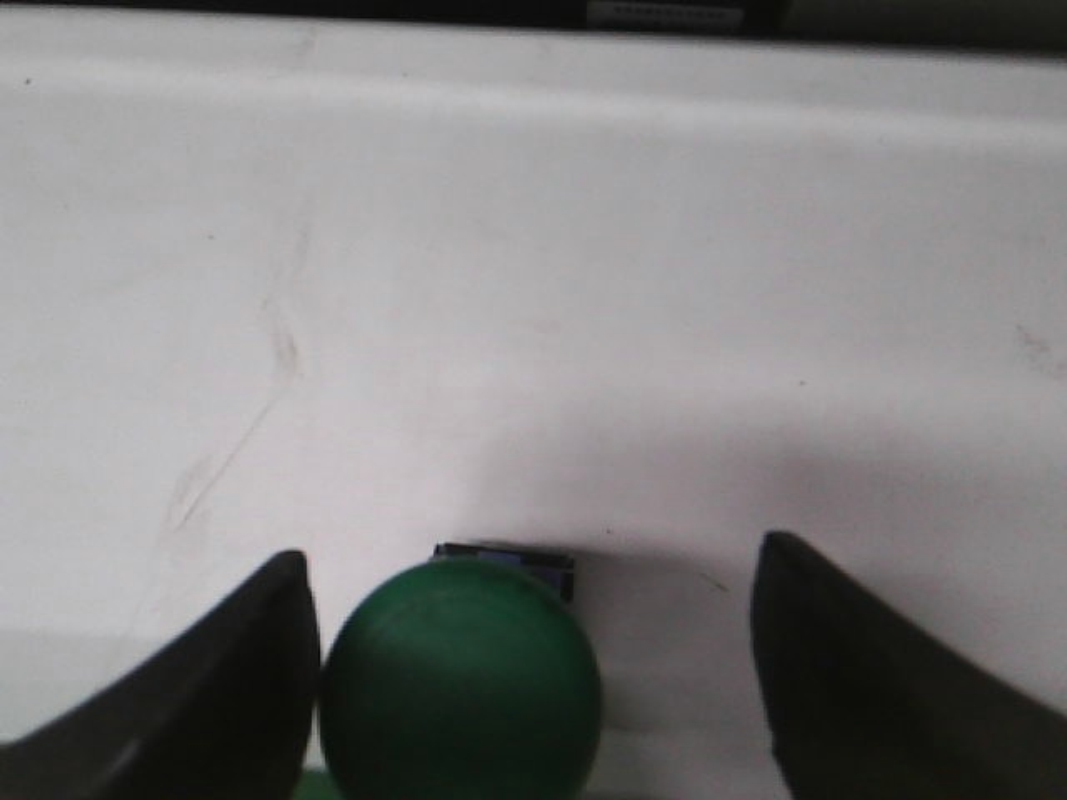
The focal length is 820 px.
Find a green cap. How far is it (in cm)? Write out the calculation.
Location: (460, 685)
Endpoints: (324, 671), (599, 671)
Size in the image = 599 − 324 = 275 px
Physical size ≈ 3.8 cm
Depth = focal length × physical size / size in the image = 820 × 3.8 / 275 = 11.3 cm
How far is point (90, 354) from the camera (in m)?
0.201
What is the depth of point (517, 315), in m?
0.198
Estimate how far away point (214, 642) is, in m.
0.088
